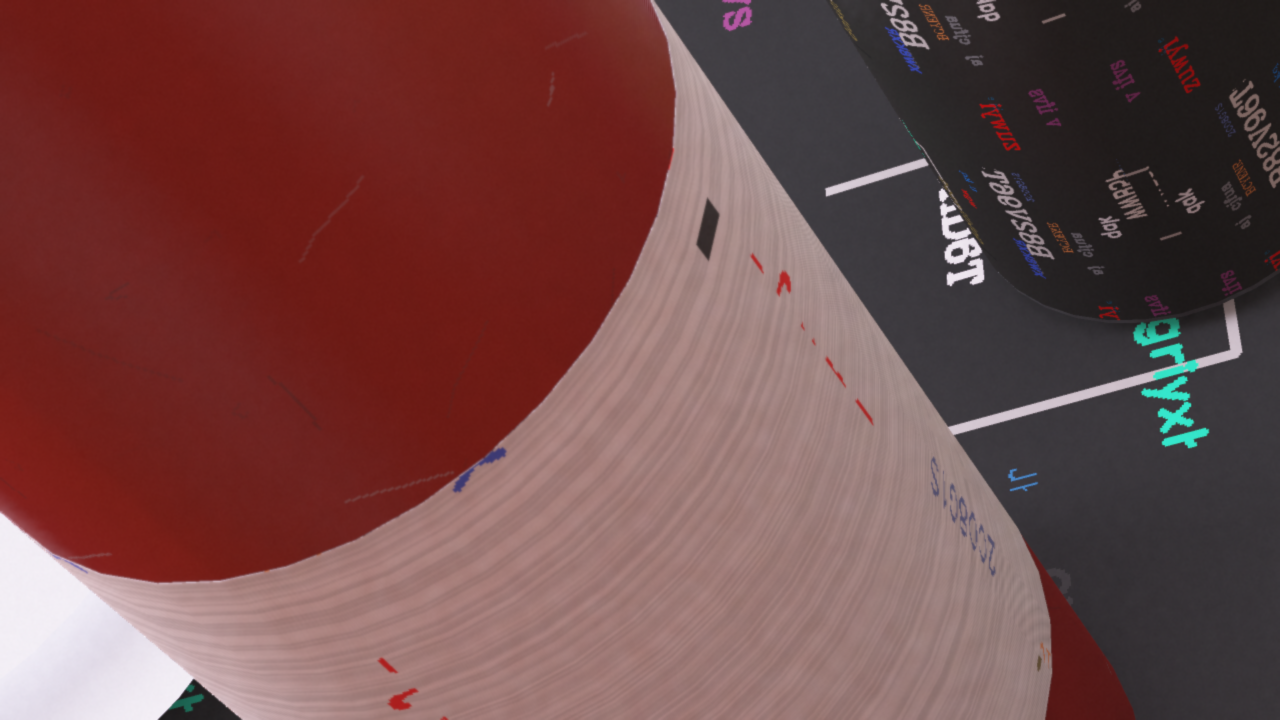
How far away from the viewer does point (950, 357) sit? The picture puts point (950, 357) at a depth of 0.478 metres.
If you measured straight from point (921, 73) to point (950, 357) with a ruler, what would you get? Point (921, 73) and point (950, 357) sit about 0.069 metres from each other.
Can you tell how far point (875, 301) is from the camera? Point (875, 301) appears at a camera distance of 0.491 metres.
